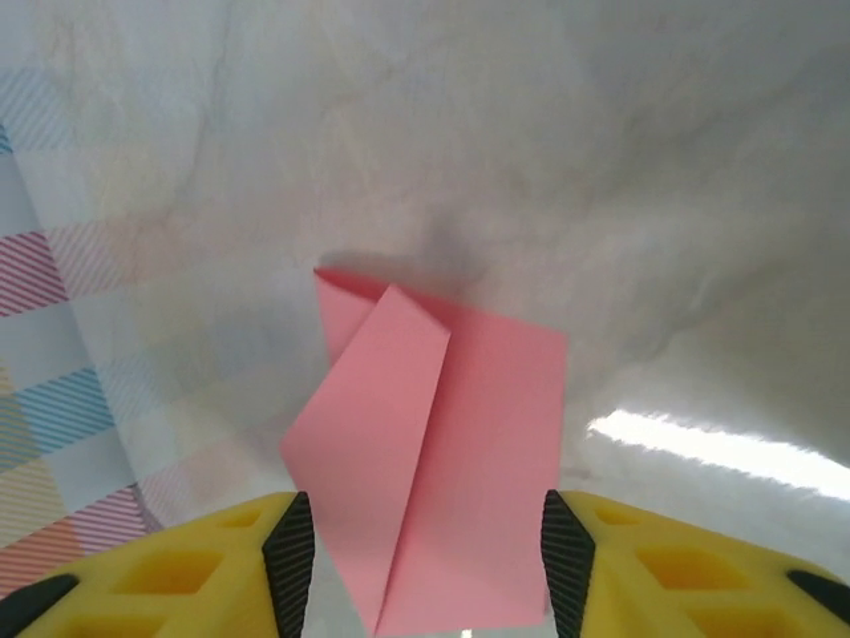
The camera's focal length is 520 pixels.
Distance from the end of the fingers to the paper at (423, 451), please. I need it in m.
0.089 m.
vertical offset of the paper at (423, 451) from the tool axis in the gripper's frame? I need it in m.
0.048 m down.
